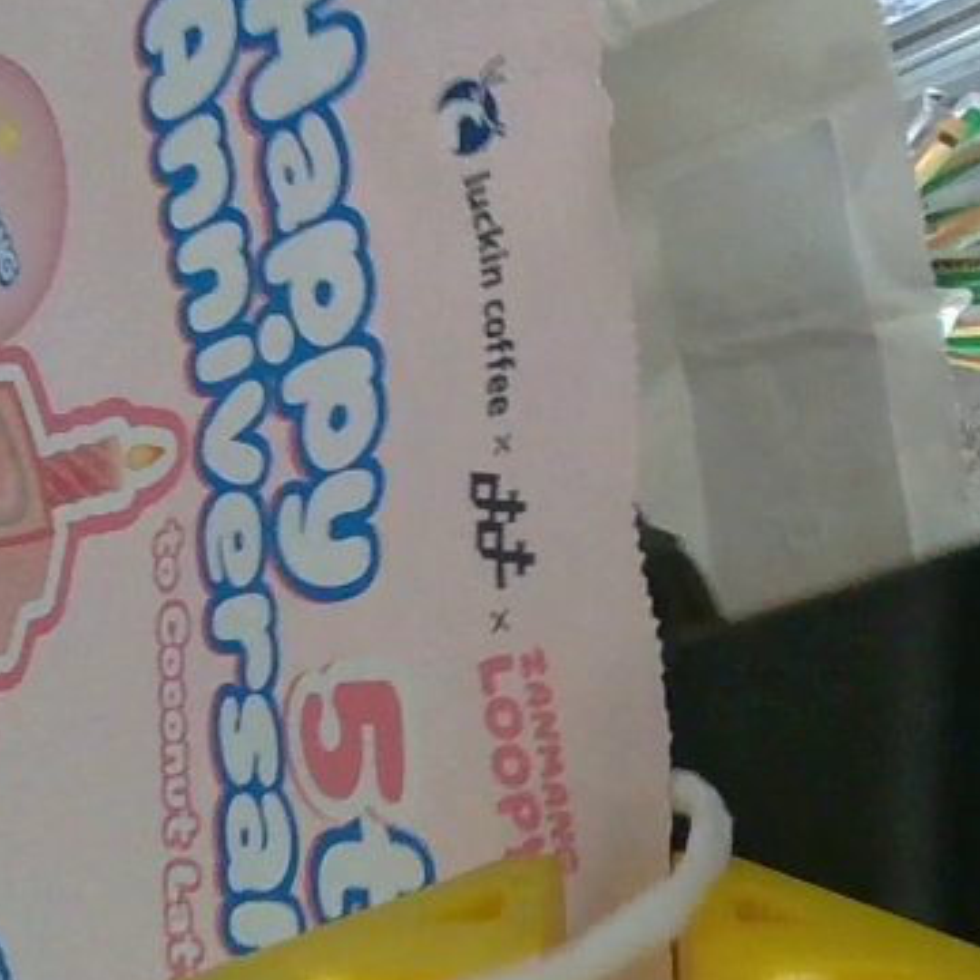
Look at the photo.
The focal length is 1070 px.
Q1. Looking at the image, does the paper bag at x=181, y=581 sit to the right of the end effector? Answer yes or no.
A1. no

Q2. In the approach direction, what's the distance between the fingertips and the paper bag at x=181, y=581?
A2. roughly 40 millimetres

